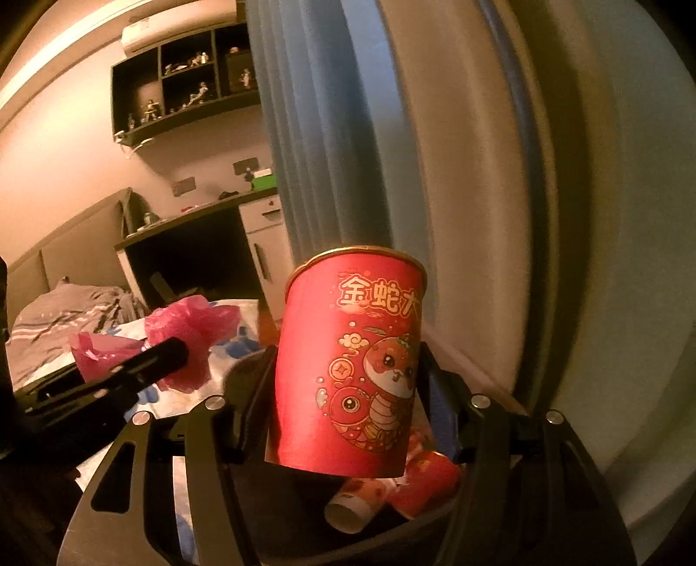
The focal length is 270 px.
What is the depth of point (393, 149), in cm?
42.1
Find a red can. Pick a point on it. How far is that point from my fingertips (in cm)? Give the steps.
Where the fingertips would meet: pixel (349, 359), depth ≈ 12.9 cm
Red can: pixel (346, 366), depth ≈ 8.1 cm
Forward = object depth − fingertip depth = 8.1 − 12.9 = -4.8 cm
Right of the fingertips ≈ -0.1 cm
Down from the fingertips ≈ -1.2 cm
Straight-line distance = √(forward² + right² + down²) = √((-4.8)² + (-0.1)² + (-1.2)²) = 4.9 cm
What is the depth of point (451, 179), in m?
0.278
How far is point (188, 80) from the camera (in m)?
1.049
